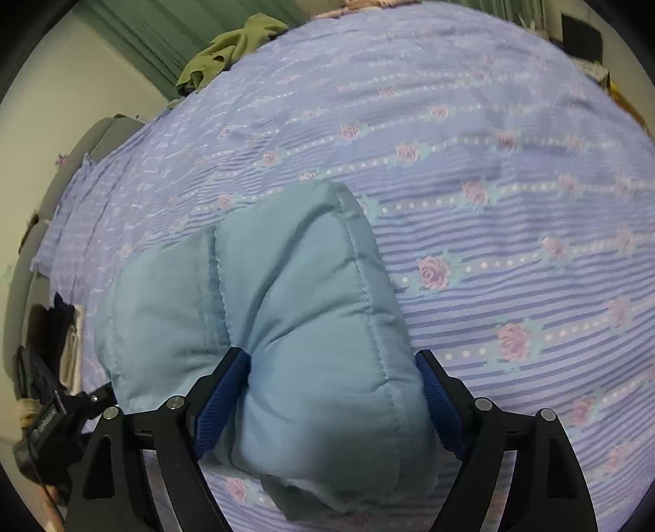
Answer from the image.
How big is the depth gap between point <312, 133> and point <264, 379>? No need to be exact. Don't use digits.
=> Five inches
delta depth point <381, 83> vs point <333, 367>? No need to be exact. Don't use digits.
=> Five inches
From the camera, how far is point <354, 128>? No need to be exact. Don't use digits.
=> Eight inches
Tell me the distance between the camera and point <310, 379>. No need to be exact. Don't use digits.
=> Four inches
What distance is point <241, 425> from the camera at? No need to be exact. Don't use digits.
=> Four inches
Point <264, 379> and point <310, 379>: distance? No need to be exact. Don't use digits.
=> One inch
How far are point <333, 367> and point <381, 83> from each other? No need to be exact. Don't use digits.
=> Eleven inches
